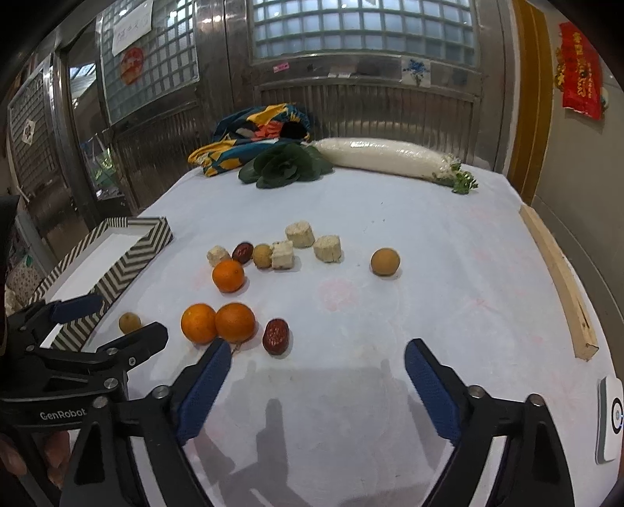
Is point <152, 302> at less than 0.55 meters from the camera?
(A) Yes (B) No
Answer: A
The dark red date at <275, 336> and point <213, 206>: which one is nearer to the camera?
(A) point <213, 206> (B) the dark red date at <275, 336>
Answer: B
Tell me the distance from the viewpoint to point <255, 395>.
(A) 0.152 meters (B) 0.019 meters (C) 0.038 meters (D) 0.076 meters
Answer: A
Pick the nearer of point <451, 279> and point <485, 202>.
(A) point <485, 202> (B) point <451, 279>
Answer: B
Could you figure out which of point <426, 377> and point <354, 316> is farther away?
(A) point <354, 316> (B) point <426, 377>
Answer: A
